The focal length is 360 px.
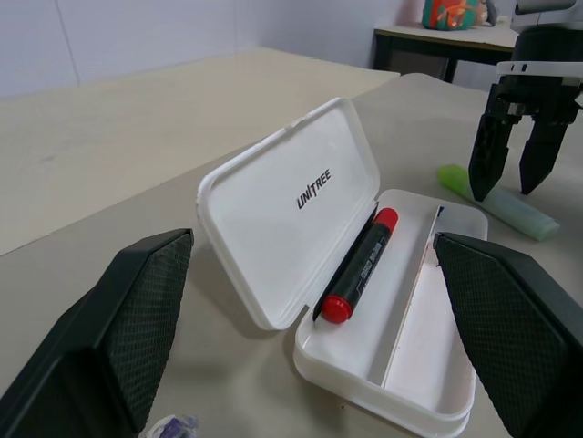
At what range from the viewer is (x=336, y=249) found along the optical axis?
0.219m

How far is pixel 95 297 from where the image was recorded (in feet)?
0.211

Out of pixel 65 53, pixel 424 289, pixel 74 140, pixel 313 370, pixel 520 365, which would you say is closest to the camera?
pixel 520 365

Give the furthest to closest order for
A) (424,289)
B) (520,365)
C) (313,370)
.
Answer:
(424,289) > (313,370) > (520,365)

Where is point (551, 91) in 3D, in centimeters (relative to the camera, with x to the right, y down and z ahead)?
(17.5, -8.7, 23.8)

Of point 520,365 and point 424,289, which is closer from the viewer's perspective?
point 520,365

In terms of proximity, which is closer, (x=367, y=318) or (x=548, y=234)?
(x=367, y=318)

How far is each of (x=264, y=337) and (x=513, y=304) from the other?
135 mm

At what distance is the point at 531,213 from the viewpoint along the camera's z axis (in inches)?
10.54

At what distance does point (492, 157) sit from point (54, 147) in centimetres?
41.2

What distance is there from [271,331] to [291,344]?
13 millimetres

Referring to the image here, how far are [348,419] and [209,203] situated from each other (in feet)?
0.352

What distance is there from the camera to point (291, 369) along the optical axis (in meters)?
0.169

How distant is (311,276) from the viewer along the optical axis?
198 millimetres

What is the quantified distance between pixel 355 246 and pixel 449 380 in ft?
0.298

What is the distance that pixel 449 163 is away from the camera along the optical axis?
0.363 metres

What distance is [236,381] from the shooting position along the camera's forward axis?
161mm

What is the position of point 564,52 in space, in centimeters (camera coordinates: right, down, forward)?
(17.4, -10.7, 22.5)

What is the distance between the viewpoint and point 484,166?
27.0 cm

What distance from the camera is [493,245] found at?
85 mm

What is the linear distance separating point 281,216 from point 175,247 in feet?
0.325

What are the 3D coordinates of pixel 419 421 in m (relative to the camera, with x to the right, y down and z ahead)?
(0.049, 0.077, 0.136)
